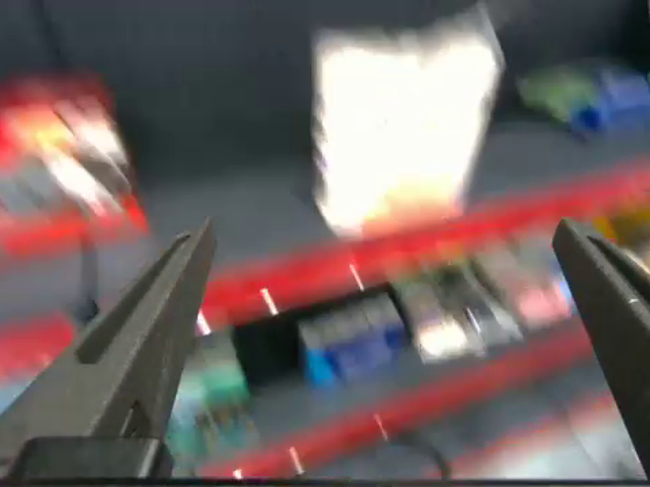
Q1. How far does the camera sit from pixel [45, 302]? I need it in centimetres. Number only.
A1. 38.1

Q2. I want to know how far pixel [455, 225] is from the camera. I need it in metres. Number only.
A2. 0.462

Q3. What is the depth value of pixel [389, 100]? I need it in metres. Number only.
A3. 0.351

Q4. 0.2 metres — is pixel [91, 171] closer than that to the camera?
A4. no

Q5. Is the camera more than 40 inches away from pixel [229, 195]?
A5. no

